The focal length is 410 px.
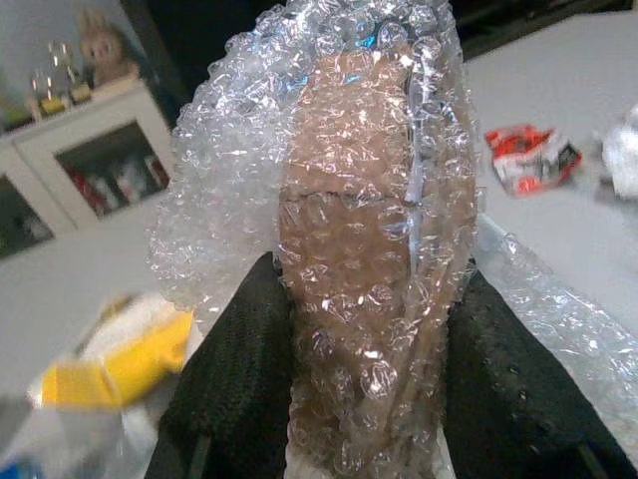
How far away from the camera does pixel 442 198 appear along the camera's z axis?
78mm

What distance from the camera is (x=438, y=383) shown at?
2.94 inches

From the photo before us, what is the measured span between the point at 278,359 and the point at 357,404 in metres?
0.02

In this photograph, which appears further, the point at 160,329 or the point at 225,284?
the point at 160,329

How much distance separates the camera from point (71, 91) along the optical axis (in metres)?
1.18

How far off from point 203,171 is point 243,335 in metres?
0.06

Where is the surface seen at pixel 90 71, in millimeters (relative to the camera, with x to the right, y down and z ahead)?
(-682, -492, 1179)

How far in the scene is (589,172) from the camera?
1.154 ft

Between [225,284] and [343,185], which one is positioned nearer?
[343,185]

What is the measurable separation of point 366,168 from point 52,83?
4.595ft

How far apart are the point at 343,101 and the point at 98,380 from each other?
9.44 inches

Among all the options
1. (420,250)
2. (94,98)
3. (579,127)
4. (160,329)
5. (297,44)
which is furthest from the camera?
(94,98)

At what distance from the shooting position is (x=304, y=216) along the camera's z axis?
0.265 feet

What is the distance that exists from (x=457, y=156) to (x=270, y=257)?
46mm

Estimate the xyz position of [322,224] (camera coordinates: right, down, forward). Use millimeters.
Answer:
(0, -3, 79)

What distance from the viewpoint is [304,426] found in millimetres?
85

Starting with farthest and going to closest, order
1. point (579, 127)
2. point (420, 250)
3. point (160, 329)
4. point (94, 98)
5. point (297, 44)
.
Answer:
1. point (94, 98)
2. point (579, 127)
3. point (160, 329)
4. point (297, 44)
5. point (420, 250)

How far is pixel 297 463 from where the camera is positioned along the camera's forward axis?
0.09 meters

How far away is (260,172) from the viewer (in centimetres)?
9.7

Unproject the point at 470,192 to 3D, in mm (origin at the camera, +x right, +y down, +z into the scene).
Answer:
(28, -9, 78)

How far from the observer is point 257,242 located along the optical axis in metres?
0.10

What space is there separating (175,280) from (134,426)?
0.19 m

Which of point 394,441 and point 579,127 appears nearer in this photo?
point 394,441
